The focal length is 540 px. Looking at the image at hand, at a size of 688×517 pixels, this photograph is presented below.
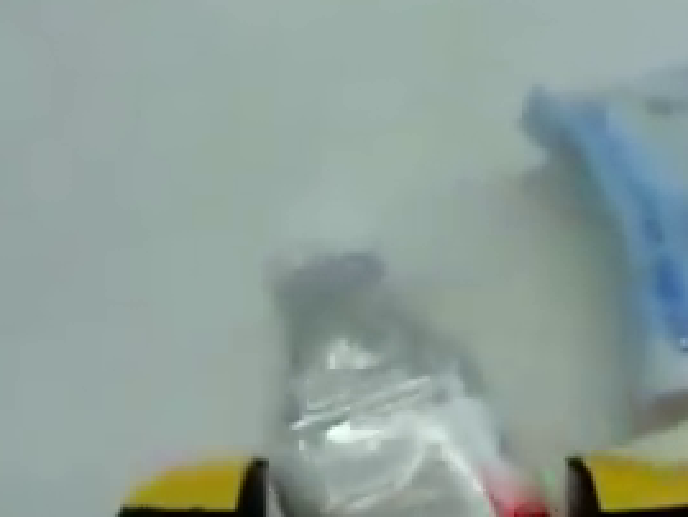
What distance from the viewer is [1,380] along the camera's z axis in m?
0.20

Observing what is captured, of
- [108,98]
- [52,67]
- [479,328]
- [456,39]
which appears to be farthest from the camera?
[52,67]

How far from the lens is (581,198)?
17.6cm

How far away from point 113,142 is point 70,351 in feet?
0.35

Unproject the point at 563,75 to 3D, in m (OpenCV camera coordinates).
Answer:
(0.092, -0.077, 0.206)

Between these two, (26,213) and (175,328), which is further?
(26,213)

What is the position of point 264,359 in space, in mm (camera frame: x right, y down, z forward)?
(-26, 33, 175)

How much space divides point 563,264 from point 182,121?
179 millimetres

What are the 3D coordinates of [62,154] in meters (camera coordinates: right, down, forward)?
(-0.150, -0.052, 0.256)

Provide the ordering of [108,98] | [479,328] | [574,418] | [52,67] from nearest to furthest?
[574,418] < [479,328] < [108,98] < [52,67]

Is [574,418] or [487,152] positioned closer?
[574,418]

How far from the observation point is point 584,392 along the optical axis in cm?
14.5

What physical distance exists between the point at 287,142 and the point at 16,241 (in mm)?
145

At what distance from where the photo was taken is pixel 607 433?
0.14 meters

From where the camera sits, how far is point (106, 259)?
0.21m

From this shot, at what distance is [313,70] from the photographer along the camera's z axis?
0.785 feet

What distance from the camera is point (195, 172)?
0.733 ft

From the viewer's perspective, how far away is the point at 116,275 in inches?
8.14

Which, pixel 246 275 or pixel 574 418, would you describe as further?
pixel 246 275

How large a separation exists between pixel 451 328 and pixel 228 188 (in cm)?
10.6

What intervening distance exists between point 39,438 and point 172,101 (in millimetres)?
167

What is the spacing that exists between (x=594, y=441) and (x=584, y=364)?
24mm

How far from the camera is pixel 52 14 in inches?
13.95
